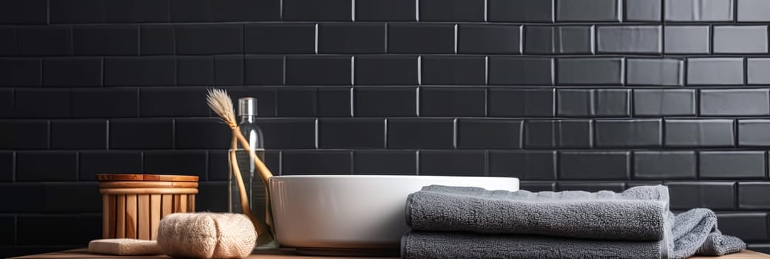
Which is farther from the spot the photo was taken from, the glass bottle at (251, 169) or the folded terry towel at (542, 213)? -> The glass bottle.
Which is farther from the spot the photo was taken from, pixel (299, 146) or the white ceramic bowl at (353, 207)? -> Pixel (299, 146).
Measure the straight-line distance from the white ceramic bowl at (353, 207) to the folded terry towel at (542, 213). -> 0.31 meters.
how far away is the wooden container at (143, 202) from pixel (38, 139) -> 0.35 meters.
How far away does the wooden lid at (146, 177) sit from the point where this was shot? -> 2.07 meters.
